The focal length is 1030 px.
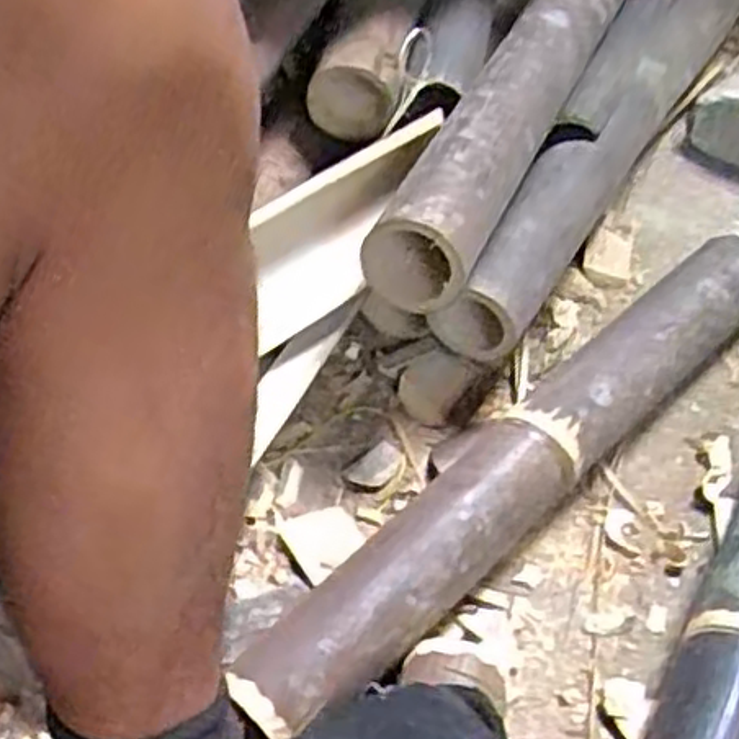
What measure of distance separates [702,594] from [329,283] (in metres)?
0.321

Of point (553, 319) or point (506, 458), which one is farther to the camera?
point (553, 319)

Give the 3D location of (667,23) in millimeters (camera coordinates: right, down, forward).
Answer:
(266, -309, 957)

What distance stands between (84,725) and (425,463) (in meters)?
0.354

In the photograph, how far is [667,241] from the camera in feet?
2.894

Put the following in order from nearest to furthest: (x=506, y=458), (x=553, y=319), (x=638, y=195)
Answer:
(x=506, y=458), (x=553, y=319), (x=638, y=195)

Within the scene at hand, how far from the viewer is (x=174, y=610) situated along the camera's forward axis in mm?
372

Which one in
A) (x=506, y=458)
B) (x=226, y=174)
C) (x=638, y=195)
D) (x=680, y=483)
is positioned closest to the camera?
(x=226, y=174)

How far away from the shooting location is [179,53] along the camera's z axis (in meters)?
0.263

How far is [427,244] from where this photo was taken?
619mm

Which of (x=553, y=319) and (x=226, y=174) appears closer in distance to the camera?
(x=226, y=174)

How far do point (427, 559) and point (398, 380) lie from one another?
0.631 feet

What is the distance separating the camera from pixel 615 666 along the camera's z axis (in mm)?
629

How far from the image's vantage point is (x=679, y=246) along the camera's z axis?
2.862 ft

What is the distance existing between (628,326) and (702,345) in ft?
0.198

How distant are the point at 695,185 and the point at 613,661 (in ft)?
1.610

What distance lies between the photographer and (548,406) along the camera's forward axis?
2.213ft

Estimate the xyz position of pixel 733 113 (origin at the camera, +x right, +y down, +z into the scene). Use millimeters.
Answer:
(313, -220, 922)

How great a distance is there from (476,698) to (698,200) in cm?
56.7

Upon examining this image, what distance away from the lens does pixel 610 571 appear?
67.1 cm

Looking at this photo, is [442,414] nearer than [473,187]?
No

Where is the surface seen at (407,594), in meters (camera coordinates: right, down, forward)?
(0.022, 0.127, 0.577)

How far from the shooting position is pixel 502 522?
24.20 inches
